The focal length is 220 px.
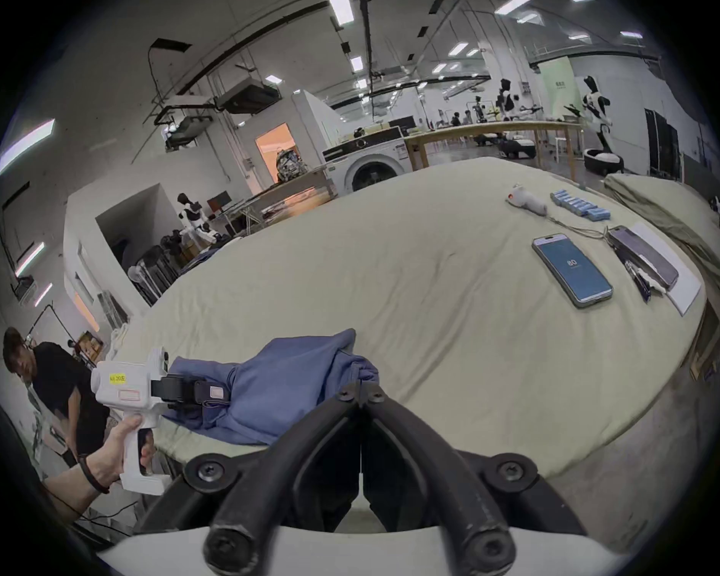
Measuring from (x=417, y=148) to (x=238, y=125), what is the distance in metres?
6.678

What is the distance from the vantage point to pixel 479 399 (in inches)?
6.62

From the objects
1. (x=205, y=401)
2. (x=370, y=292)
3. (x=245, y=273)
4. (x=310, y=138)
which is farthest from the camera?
(x=310, y=138)

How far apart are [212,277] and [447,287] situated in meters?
0.892

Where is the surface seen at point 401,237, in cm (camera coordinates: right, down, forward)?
(9.0, -11.2, 46.4)

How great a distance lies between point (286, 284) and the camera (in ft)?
1.581

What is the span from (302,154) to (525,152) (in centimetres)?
567.0

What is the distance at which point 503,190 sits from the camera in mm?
490

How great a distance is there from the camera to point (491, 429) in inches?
5.58

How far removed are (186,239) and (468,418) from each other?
579.3 centimetres

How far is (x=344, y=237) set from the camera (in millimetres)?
572

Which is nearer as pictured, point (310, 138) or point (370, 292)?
point (370, 292)

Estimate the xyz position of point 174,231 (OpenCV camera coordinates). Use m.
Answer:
(-4.027, -1.233, 3.470)

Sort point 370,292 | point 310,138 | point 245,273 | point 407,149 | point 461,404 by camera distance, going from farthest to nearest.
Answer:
point 310,138 > point 407,149 > point 245,273 > point 370,292 > point 461,404

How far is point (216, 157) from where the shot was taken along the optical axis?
4.700 meters

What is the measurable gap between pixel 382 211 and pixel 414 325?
0.462m

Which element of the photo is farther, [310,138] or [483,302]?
[310,138]

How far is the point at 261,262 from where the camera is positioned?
67.2cm

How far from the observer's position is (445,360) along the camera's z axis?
214mm

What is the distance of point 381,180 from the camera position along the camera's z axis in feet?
4.920

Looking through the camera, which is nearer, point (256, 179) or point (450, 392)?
point (450, 392)

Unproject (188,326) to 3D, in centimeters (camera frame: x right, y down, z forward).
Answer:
(-52.5, 11.7, 52.2)

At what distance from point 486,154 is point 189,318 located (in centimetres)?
588.5
